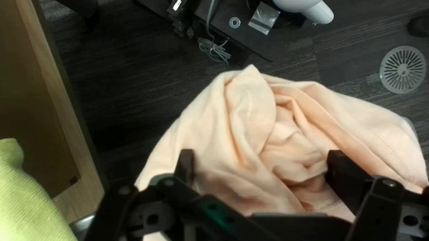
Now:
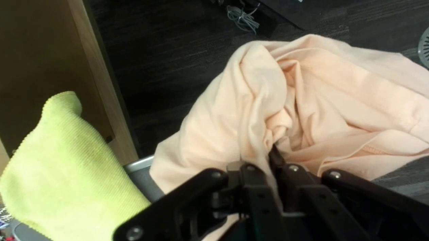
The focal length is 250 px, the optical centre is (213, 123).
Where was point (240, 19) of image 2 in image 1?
[211, 50]
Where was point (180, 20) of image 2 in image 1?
[154, 53]
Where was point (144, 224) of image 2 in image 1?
on the gripper
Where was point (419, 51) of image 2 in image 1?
[381, 77]
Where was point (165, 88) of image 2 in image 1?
[141, 120]
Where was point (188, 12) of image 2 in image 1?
[161, 44]
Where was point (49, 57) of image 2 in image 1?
[2, 95]
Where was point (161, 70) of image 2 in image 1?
[135, 101]
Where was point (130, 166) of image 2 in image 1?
[79, 223]
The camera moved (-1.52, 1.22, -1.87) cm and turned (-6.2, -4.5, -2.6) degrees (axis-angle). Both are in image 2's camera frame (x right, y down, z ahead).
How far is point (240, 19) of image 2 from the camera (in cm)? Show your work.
Match in image 1: (211, 50)
Lens distortion: small
Corrected for the turn = (211, 50) rotated by (6.2, 4.5, 2.6) degrees = (235, 20)
Parallax in x = 235 - 240 = -5 px, too small to triangulate
Depth by eye ~ 85.0 cm
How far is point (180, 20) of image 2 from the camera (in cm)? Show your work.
Match in image 1: (154, 53)
Lens distortion: small
Corrected for the turn = (154, 53) rotated by (6.2, 4.5, 2.6) degrees = (177, 22)
Parallax in x = 177 - 180 = -3 px, too small to triangulate
Depth by eye ~ 122.6 cm
